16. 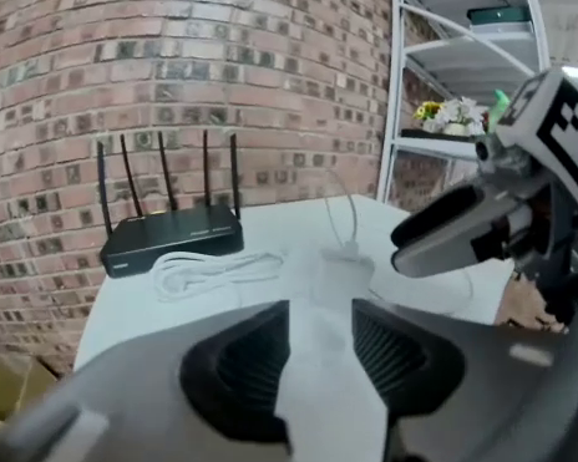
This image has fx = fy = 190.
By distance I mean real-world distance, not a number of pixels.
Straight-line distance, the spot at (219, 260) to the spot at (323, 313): 16 centimeters.
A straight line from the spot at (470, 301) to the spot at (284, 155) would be 58 centimeters long.
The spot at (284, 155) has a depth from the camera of 56 centimeters.
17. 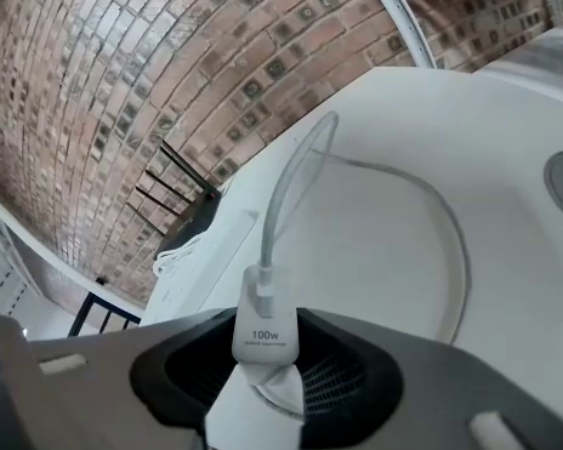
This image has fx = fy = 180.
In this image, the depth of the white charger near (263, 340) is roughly 8 centimeters.
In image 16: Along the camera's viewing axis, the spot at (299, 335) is 18 centimeters out.
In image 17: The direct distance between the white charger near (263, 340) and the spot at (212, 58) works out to 57 centimeters.
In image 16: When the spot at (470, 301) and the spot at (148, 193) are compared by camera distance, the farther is the spot at (148, 193).
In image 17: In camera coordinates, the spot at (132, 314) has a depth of 124 centimeters.
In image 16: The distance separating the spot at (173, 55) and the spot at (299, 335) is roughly 63 centimeters.
